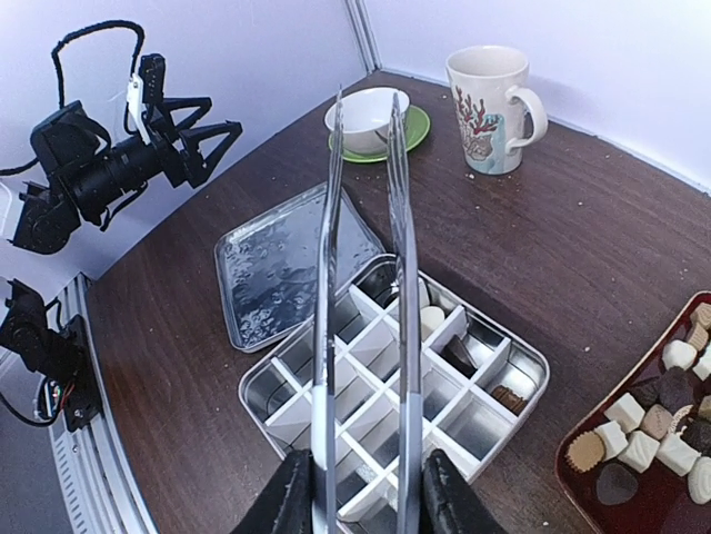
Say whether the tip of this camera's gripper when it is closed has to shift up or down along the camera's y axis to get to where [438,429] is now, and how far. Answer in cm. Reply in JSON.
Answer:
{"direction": "down", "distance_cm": 5.9}

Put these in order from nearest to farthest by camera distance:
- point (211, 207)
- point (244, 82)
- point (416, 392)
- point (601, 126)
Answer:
point (416, 392) → point (601, 126) → point (211, 207) → point (244, 82)

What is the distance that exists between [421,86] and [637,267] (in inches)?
18.99

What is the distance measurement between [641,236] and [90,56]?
2.524 feet

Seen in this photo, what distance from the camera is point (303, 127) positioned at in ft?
2.070

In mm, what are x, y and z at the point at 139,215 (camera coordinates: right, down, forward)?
(-383, -84, 571)

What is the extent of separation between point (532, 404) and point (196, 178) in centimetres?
38.9

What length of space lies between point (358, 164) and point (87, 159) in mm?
353

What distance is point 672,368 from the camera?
228 mm

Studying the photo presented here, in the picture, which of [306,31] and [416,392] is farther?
[306,31]

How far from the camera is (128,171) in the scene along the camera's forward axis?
13.96 inches

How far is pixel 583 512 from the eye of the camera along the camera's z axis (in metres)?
0.192

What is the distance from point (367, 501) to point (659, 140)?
1.756 feet

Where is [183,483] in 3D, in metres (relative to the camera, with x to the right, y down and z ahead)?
(-0.174, 0.215, 0.298)

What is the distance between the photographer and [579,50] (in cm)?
39.0

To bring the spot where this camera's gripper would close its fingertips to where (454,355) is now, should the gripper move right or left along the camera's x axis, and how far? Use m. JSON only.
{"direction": "right", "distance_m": 0.073}

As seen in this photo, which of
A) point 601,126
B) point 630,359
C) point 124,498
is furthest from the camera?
point 601,126

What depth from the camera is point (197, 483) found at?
29.6 centimetres

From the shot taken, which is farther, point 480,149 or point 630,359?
point 480,149

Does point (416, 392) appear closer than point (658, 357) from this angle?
Yes

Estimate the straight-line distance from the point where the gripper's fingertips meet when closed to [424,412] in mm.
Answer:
215

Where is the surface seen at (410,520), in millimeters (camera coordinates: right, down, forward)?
(12, 60, 74)

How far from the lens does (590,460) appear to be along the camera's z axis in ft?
0.699

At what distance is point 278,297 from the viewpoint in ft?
1.337

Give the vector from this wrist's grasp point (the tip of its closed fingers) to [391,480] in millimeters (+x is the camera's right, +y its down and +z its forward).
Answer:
(19, 90, 132)

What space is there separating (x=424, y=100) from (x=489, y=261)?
0.353 meters

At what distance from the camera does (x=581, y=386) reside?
0.267m
